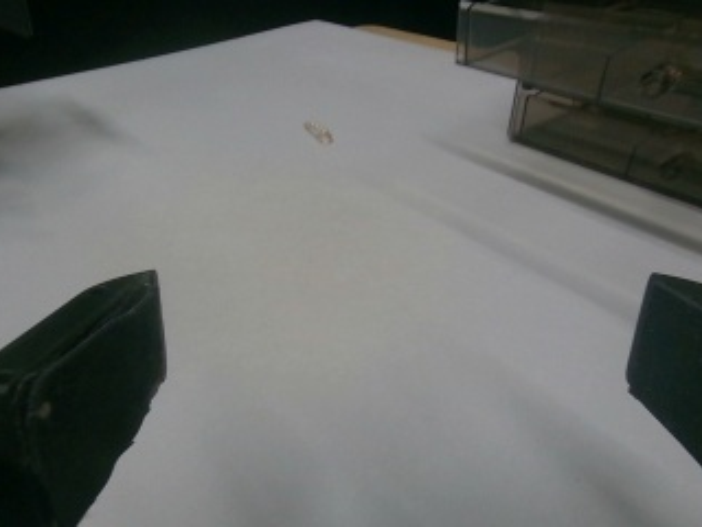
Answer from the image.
1. Quick one: depth of the surface at (207,253)? Answer in millimeters.
245 mm
2. what is distance between the surface at (295,185) and the surface at (602,295)
Answer in millimeters.
181 mm
3. With the surface at (104,365) as zero, what's the depth of the surface at (510,23)? Answer in millimeters.
156 mm
4. Report the depth value at the surface at (602,295). Answer in millimeters.
211 mm
5. depth from camera for the surface at (295,185)
Answer in millimeters.
298 mm
6. depth of the surface at (521,369)
Answer in millimeters.
180 mm
7. What's the depth to the surface at (172,161)? Answer in millimeters.
328 mm
